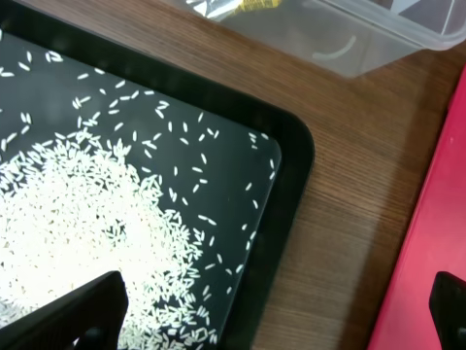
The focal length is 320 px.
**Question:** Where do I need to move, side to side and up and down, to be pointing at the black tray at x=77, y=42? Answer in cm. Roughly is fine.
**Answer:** 11 cm to the left, 6 cm up

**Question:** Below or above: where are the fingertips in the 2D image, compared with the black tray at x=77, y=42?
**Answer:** below

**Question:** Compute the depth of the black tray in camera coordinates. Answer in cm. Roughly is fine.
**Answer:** 17 cm

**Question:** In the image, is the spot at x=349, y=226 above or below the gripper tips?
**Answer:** above

